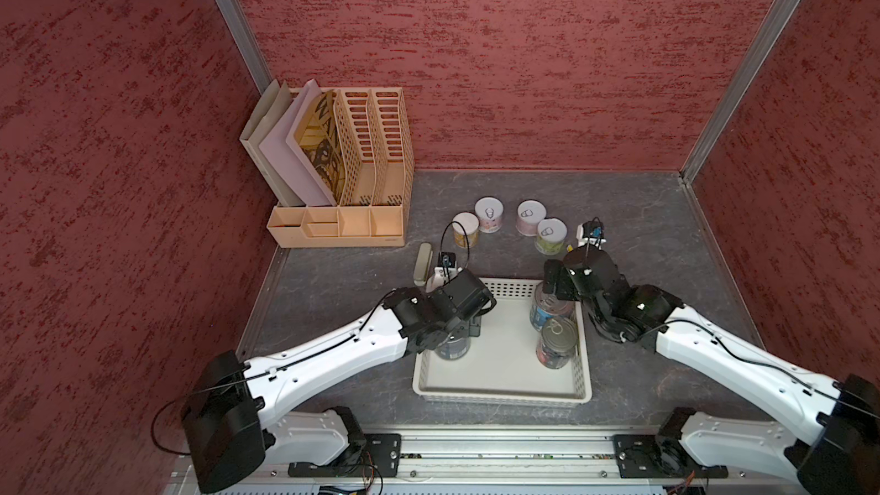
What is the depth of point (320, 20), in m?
0.910
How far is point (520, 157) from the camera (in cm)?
123.9
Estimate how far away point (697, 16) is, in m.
0.901
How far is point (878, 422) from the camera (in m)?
0.420
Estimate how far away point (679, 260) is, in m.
1.041
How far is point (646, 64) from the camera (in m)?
0.993
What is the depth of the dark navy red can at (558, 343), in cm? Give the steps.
Edges: (552, 368), (564, 318)
True span: about 11.1 cm
Span in the image = sqrt((564 - 552)^2 + (368 - 318)^2) = 51 px
Focal length: about 400 px
Depth = focal length * true span / span in the image = 400 * 11.1 / 51 = 87.1 cm
